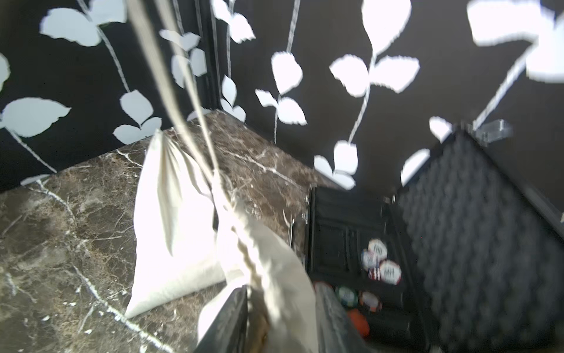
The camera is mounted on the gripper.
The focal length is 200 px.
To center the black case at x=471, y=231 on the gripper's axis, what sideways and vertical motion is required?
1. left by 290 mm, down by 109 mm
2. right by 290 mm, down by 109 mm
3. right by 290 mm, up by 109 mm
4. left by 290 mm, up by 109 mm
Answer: 2
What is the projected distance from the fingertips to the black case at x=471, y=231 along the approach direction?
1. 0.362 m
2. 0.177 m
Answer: 2
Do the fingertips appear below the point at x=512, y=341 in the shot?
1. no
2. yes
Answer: 1
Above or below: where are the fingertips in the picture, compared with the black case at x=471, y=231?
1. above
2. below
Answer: 2
